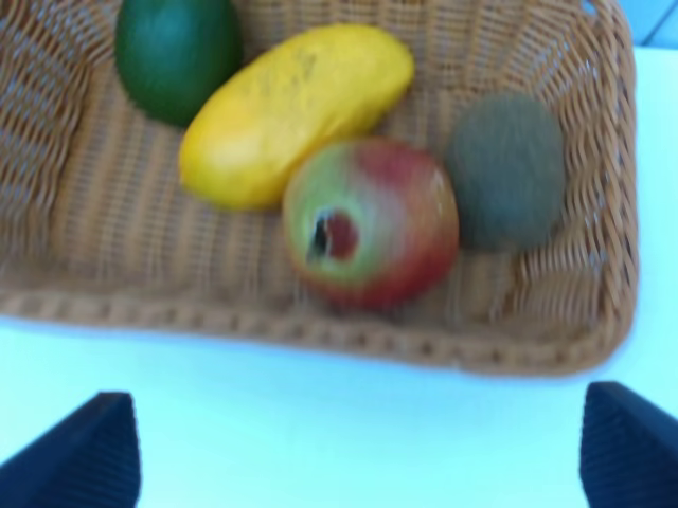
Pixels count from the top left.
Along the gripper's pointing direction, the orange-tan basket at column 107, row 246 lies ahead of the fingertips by 20.2 cm.
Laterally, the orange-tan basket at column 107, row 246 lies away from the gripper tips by 12.0 cm left.
